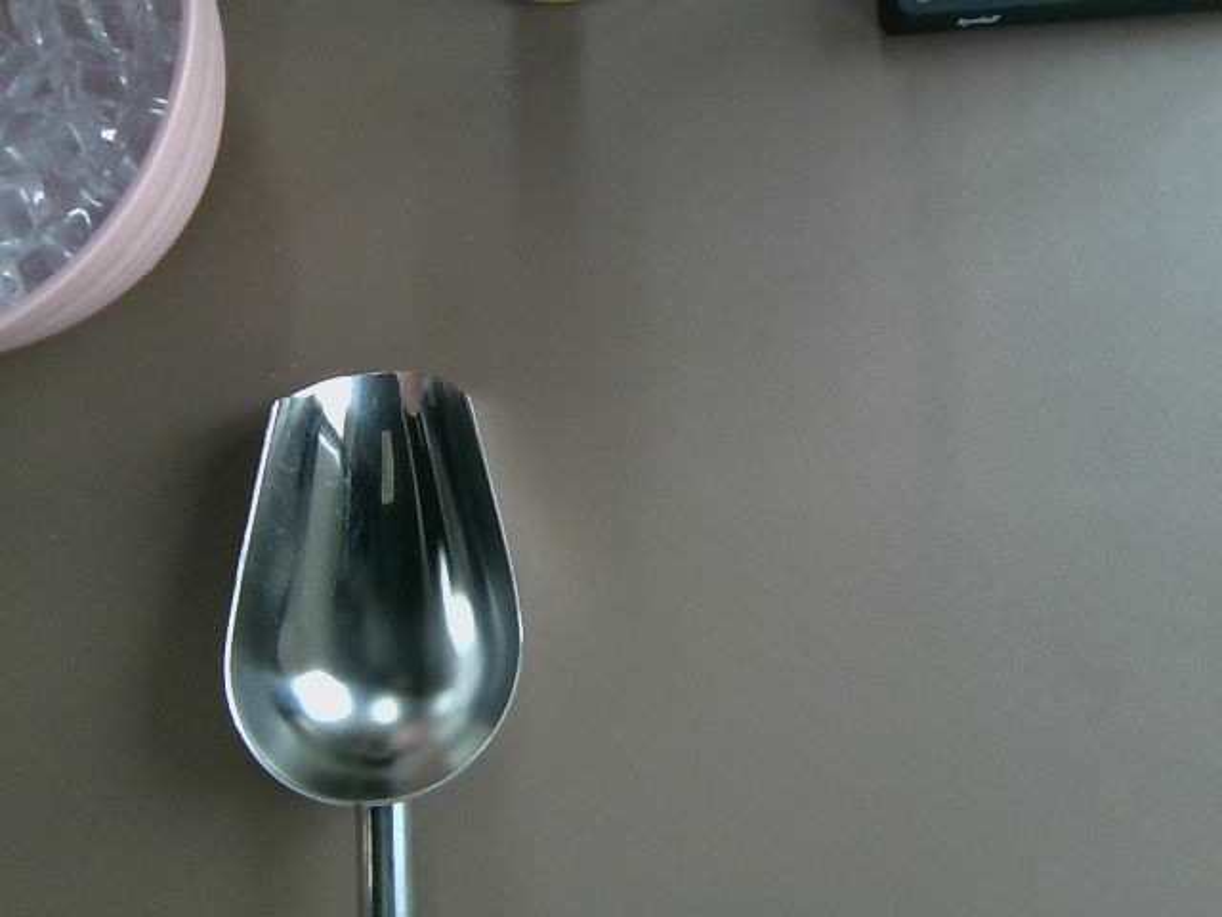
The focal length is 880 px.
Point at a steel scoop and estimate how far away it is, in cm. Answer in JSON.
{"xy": [373, 575], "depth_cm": 30.0}
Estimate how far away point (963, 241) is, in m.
0.33
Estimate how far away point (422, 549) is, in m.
0.30
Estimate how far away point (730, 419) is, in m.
0.33
